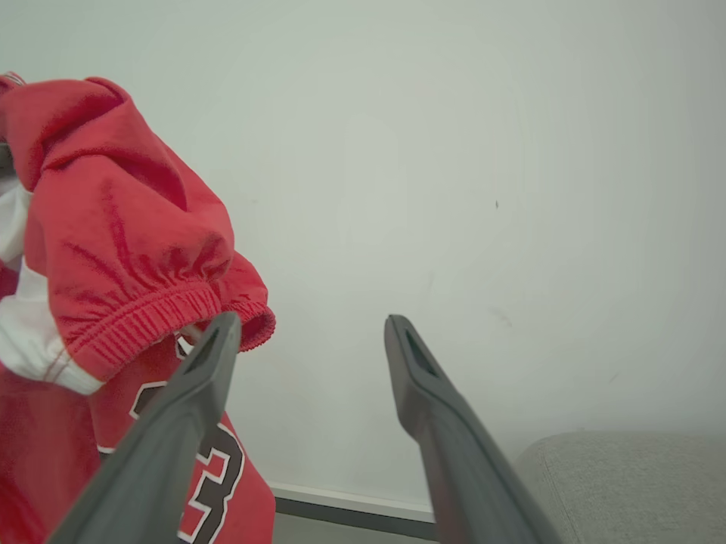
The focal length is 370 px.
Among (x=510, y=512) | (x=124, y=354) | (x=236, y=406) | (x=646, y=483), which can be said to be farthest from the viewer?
(x=236, y=406)

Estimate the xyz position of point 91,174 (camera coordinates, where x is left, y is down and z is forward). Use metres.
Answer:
(0.107, -0.039, 0.135)

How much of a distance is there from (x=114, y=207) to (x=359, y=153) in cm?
45.2

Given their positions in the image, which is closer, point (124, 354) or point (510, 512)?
point (510, 512)

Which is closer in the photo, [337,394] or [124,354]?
[124,354]

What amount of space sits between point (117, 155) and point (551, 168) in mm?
520

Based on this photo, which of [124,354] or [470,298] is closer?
[124,354]

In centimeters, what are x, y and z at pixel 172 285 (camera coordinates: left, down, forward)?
(7.6, 0.5, 14.0)

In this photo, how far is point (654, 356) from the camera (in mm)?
551

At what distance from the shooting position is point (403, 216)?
0.561m

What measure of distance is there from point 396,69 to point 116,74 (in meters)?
0.446

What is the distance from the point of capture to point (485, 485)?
0.061m

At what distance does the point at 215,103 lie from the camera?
1.854 ft

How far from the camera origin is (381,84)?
53.1 centimetres

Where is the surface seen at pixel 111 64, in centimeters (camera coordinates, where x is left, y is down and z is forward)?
(41.1, -34.3, 57.4)

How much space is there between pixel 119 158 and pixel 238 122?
0.463 m

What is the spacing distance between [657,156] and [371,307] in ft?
1.372

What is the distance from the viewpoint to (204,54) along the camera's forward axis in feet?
1.814

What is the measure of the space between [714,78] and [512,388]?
1.535 feet

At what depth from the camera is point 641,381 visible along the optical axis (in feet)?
1.840

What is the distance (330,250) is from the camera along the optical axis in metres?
0.584

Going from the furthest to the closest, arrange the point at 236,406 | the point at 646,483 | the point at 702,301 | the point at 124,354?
the point at 236,406
the point at 702,301
the point at 646,483
the point at 124,354

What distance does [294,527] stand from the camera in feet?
2.187
